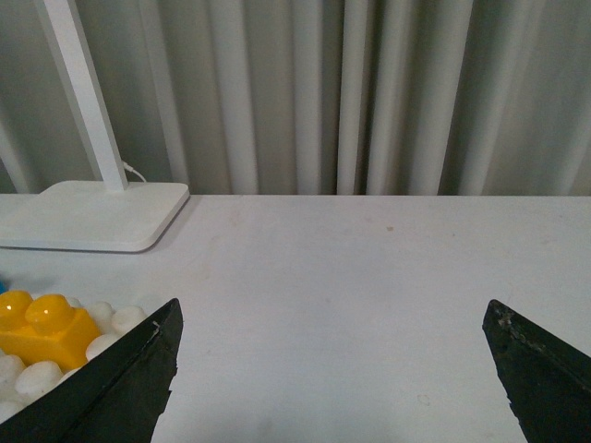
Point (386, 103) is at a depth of 50 centimeters.
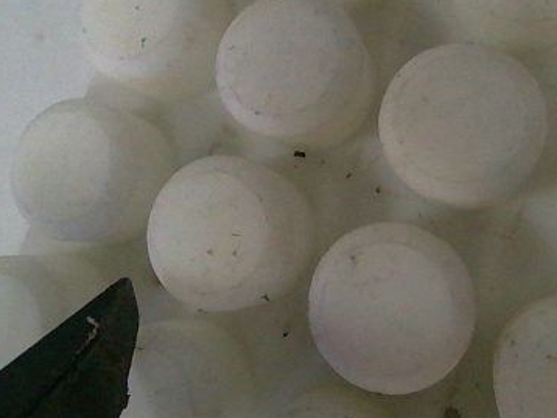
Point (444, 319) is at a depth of 9 centimeters.
